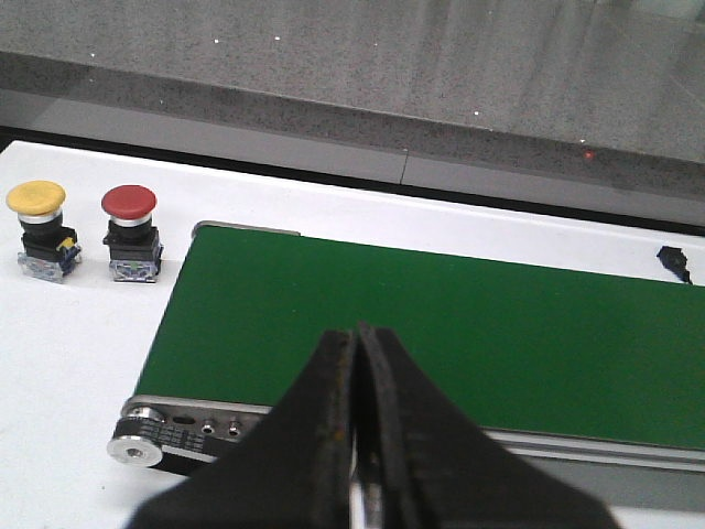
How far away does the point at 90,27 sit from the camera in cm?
59.0

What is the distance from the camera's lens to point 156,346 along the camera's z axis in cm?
31.8

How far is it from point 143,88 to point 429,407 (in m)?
0.53

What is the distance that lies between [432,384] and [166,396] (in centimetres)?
23.8

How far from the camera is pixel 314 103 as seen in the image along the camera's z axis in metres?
0.54

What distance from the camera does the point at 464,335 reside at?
0.36 metres

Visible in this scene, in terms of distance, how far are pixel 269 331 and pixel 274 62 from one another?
359 millimetres

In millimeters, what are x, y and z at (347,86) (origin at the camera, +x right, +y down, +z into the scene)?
(-6, -163, 575)

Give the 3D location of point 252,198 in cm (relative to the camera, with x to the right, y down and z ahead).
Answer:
(-10.4, -4.2, 55.7)

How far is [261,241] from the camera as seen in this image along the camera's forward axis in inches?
15.88

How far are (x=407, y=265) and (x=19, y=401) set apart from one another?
0.28m

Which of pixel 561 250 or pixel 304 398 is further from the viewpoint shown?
pixel 561 250

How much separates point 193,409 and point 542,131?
439 mm

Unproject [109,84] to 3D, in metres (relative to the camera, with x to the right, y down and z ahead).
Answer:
(-0.240, -0.153, 0.536)

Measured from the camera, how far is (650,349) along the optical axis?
37.7 centimetres

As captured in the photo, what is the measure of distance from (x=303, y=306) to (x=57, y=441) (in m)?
0.17

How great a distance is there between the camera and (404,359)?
0.10 m

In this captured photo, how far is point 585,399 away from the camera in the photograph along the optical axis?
337 millimetres

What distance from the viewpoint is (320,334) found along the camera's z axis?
0.34 meters

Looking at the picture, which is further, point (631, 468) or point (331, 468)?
point (631, 468)

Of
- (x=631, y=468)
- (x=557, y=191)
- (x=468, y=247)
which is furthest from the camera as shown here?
(x=557, y=191)

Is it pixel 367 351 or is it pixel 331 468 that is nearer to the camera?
pixel 331 468

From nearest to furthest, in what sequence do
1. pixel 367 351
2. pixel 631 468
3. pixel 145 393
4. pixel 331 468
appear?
pixel 331 468, pixel 367 351, pixel 145 393, pixel 631 468
